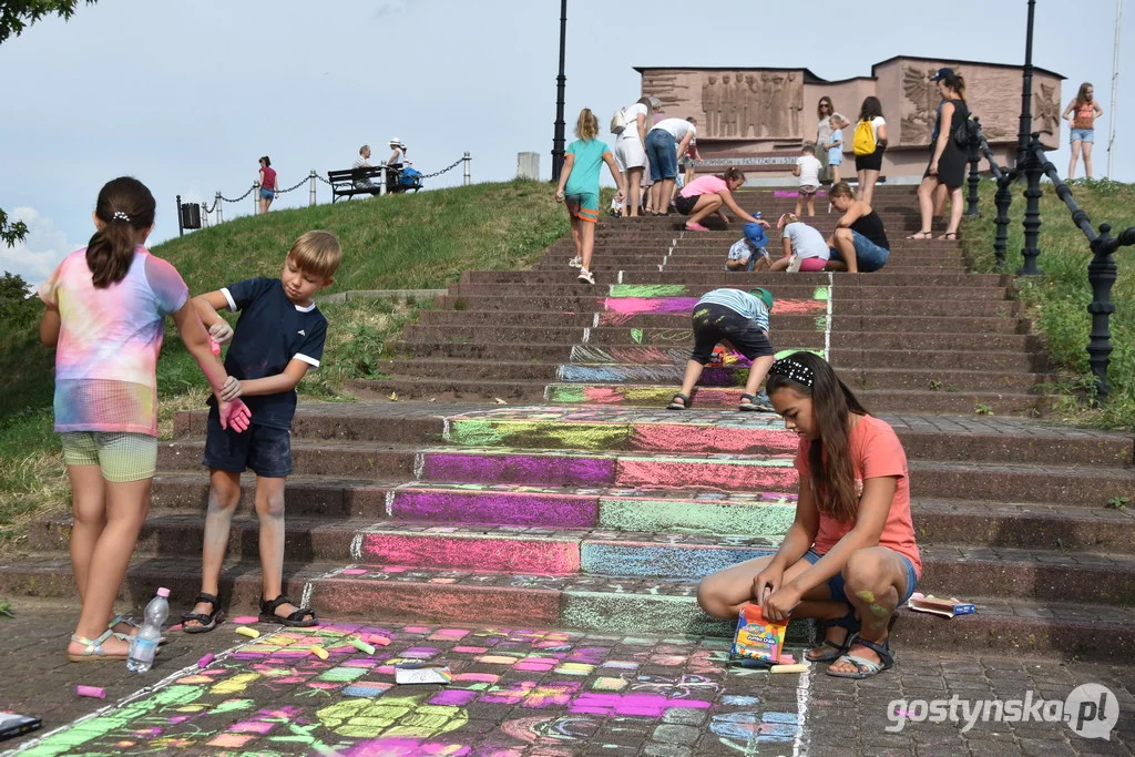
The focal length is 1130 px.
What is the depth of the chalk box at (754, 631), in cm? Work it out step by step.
Edges: (756, 604), (742, 665)
Physical span ≈ 24.3 cm
Apparent span = sqrt((756 - 742)^2 + (665 - 604)^2) = 63 px
Depth = focal length * physical span / apparent span = 1130 * 24.3 / 63 = 435.9 cm
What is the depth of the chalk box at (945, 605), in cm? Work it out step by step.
Edges: (907, 601), (975, 612)
Physical span ≈ 28.8 cm
Apparent span = sqrt((975 - 907)^2 + (612 - 601)^2) = 69 px
Depth = focal length * physical span / apparent span = 1130 * 28.8 / 69 = 471.7 cm
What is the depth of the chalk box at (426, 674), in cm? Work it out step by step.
Edges: (394, 675), (451, 674)
Physical span ≈ 21.3 cm
Apparent span = sqrt((451 - 394)^2 + (675 - 674)^2) = 57 px
Depth = focal length * physical span / apparent span = 1130 * 21.3 / 57 = 422.3 cm
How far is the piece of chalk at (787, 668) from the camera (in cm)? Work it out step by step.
Edges: (770, 668), (809, 668)
Physical span ≈ 15.0 cm
Apparent span = 809 - 770 = 39 px
Depth = focal length * physical span / apparent span = 1130 * 15.0 / 39 = 434.6 cm
